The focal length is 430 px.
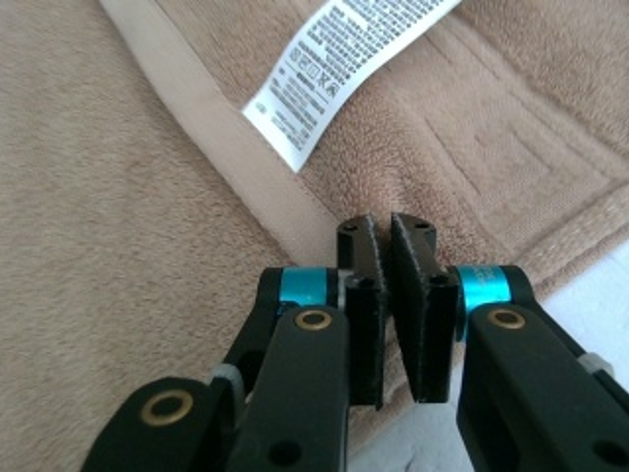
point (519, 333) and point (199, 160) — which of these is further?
point (199, 160)

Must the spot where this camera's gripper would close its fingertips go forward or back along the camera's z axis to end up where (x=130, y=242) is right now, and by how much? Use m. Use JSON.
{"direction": "forward", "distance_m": 0.023}

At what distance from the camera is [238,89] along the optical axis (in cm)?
14.8

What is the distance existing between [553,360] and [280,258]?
6.9 cm

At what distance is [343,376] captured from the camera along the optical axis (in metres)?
0.06

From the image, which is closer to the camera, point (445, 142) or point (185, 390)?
point (185, 390)

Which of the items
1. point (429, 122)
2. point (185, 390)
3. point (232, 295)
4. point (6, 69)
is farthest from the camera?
point (6, 69)

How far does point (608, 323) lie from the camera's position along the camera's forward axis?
4.27 inches

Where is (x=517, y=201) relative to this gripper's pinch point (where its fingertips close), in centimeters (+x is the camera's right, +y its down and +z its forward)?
(4.4, -1.6, 0.8)

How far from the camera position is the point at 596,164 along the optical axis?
0.382ft

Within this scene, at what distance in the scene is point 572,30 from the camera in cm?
12.8

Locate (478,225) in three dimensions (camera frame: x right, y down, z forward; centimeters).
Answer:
(4.1, -0.3, 10.6)

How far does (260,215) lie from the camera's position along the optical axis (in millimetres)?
120

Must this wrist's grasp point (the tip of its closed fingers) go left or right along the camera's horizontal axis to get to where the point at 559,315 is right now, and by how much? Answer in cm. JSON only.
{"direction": "right", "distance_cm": 5.1}

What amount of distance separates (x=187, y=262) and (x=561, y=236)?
0.358ft

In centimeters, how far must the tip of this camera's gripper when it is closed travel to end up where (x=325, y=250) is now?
1.2

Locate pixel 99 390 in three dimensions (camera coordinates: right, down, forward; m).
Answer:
(-0.058, 0.042, 0.118)

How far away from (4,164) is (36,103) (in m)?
0.03

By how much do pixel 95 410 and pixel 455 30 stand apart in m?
0.16

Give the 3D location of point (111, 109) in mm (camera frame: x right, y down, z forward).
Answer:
(-73, -45, 156)

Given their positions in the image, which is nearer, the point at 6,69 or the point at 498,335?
the point at 498,335

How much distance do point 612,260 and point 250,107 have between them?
0.12 m

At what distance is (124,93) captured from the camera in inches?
6.24

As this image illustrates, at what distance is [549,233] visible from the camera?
0.12 metres

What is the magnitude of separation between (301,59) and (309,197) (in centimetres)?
5.3

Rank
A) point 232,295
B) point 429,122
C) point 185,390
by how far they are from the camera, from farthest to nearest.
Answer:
point 429,122, point 232,295, point 185,390

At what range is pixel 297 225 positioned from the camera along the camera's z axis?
118 mm
